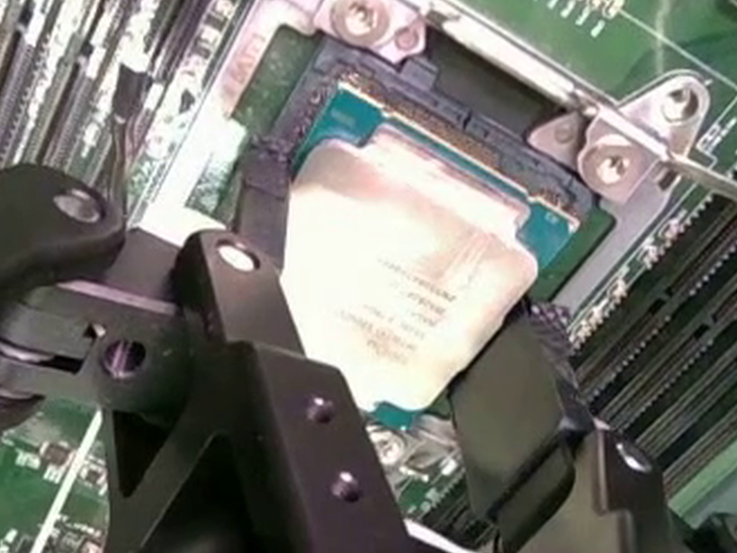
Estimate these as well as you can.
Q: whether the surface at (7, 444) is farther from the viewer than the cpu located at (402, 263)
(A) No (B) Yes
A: B
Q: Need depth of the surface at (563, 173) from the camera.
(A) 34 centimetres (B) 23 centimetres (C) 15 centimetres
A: C
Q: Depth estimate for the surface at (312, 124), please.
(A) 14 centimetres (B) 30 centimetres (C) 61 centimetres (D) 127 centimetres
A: A
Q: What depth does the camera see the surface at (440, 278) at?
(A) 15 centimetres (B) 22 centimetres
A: A
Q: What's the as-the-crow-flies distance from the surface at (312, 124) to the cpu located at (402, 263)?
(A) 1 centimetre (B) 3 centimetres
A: B
